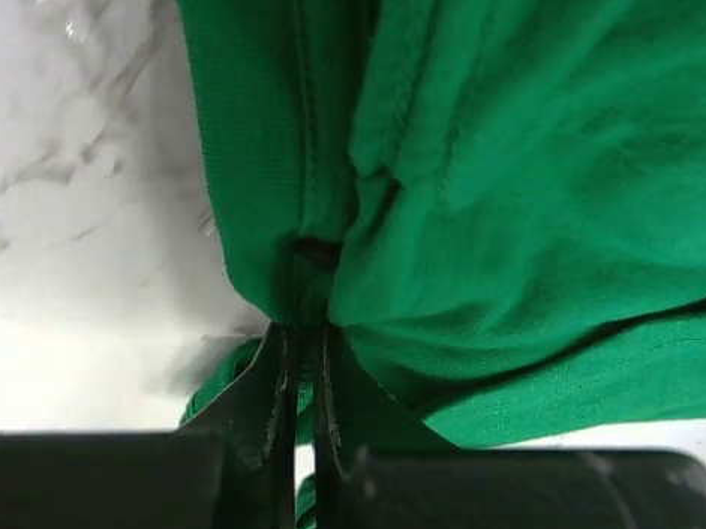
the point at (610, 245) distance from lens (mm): 136
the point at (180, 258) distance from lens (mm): 122
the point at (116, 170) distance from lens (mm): 100
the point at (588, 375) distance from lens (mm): 191
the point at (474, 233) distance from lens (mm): 124
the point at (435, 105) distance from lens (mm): 95
